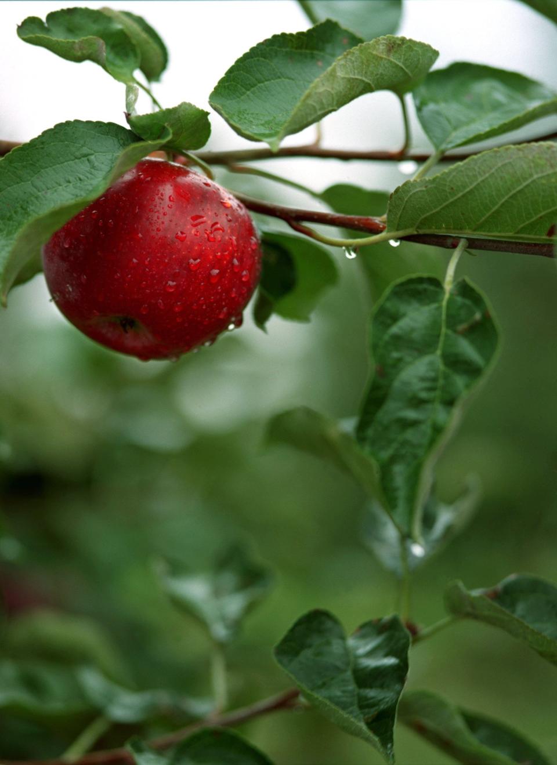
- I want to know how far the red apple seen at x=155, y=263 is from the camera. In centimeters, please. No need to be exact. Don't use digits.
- Thirty-seven centimetres.
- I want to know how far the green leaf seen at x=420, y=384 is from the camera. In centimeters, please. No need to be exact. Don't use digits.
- Forty centimetres.
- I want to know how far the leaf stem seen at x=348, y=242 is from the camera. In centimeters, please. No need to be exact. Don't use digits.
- Thirty-eight centimetres.
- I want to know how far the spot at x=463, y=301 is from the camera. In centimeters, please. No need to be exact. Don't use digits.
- Forty centimetres.
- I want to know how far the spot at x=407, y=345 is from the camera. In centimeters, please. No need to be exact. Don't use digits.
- Forty centimetres.
